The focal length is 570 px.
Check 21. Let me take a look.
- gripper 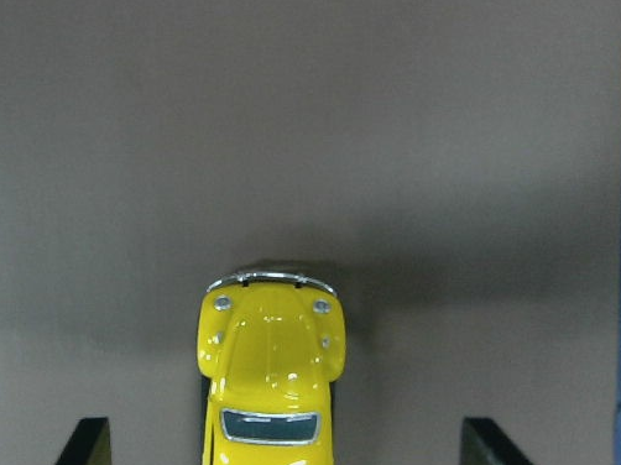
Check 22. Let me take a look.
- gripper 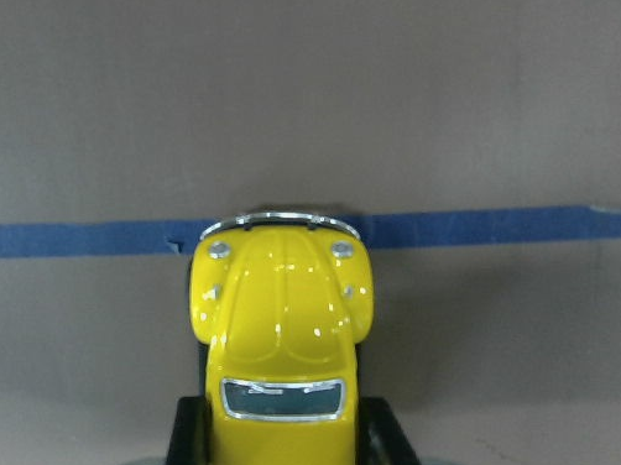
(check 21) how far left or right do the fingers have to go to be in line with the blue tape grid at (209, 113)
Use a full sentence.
With respect to the gripper tips, the lateral displacement of the blue tape grid at (209, 113) is 0.9 inches to the left.
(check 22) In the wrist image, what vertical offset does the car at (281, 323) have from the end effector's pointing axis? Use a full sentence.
The up/down move of the end effector in its own frame that lines it up with the car at (281, 323) is 1.4 inches up.
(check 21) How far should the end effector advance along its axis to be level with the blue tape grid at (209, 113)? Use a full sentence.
The forward offset of the blue tape grid at (209, 113) from the gripper's fingertips along the gripper's axis is 1.7 inches.
